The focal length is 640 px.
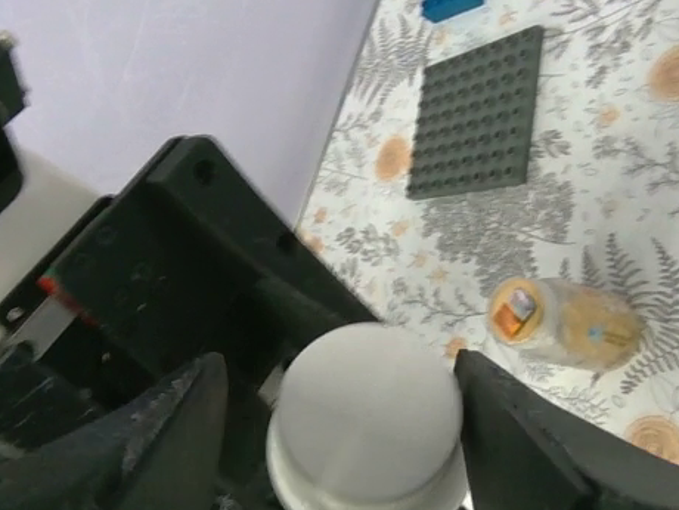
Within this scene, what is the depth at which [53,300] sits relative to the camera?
178 millimetres

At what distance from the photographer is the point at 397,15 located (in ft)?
2.23

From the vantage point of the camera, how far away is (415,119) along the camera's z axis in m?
0.62

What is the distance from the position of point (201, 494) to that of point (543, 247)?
0.39 meters

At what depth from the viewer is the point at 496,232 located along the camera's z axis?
0.51 m

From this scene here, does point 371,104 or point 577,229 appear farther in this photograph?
point 371,104

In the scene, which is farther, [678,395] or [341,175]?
[341,175]

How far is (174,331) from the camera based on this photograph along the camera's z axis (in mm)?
193

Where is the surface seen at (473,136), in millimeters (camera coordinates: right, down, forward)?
(112, -98, 538)

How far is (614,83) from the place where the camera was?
449 millimetres

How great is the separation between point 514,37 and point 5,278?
45.9cm

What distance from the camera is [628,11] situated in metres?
0.45

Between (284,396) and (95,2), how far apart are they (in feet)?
2.07

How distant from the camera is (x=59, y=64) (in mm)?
651

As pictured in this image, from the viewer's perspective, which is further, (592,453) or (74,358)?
(74,358)

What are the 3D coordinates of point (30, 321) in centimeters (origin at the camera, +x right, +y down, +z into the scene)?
(-8.5, 1.8, 17.4)

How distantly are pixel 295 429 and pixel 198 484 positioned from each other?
2.2 cm

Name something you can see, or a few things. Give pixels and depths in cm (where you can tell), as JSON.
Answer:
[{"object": "dark grey studded plate", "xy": [478, 111], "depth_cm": 53.9}, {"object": "small clear glass jar", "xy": [567, 323]}]
